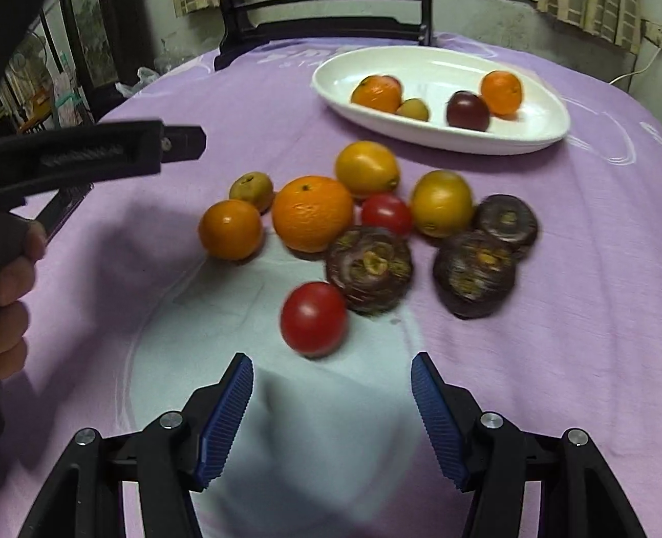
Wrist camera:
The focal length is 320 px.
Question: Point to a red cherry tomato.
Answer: (313, 318)

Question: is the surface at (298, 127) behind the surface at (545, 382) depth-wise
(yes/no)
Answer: Yes

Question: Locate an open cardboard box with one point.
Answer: I can't tell, because I don't see any open cardboard box.

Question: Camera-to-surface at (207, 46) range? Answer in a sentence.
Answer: The distance from the camera to the surface at (207, 46) comes out to 42.7 inches.

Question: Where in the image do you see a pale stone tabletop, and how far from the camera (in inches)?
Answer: No pale stone tabletop in view, so I can't say.

